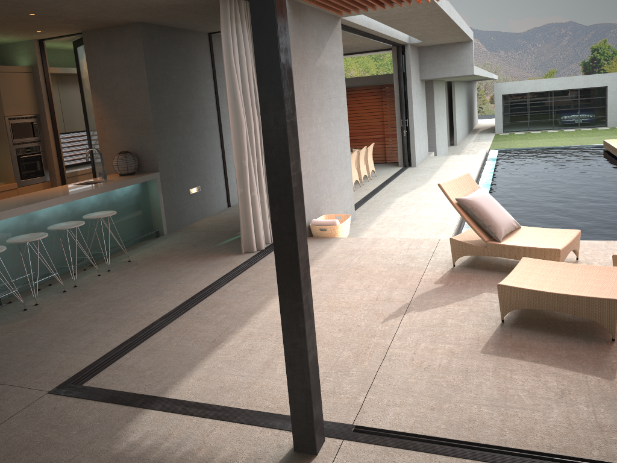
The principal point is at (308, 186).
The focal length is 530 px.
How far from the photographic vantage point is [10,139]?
7.62 m

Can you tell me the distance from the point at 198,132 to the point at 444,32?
21.2ft

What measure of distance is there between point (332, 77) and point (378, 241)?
282 cm

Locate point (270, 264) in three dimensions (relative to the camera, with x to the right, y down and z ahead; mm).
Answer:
(-411, 853, 5814)

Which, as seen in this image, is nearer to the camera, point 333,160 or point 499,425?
point 499,425

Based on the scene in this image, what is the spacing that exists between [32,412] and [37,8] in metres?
4.37

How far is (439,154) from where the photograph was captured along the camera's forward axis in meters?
19.0

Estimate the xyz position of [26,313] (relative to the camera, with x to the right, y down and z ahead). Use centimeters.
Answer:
(-261, 117, 492)

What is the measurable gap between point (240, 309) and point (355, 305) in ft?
3.27

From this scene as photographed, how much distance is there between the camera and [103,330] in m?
4.37

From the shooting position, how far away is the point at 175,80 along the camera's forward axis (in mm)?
7911

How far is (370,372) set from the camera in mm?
3377

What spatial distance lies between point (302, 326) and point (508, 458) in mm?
1124

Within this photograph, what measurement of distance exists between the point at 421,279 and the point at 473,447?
2.45 meters

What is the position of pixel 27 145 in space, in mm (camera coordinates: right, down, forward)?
(-4163, -610, 7886)

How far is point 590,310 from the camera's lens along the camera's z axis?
354 cm

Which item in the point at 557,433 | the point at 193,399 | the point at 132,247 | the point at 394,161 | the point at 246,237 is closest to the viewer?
the point at 557,433

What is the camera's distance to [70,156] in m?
9.63

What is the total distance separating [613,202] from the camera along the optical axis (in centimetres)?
860

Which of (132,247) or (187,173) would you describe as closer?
(132,247)

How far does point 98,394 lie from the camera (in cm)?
335

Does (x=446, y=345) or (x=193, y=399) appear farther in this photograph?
(x=446, y=345)

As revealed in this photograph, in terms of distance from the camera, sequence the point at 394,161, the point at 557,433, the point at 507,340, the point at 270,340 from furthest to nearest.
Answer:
the point at 394,161 > the point at 270,340 > the point at 507,340 > the point at 557,433
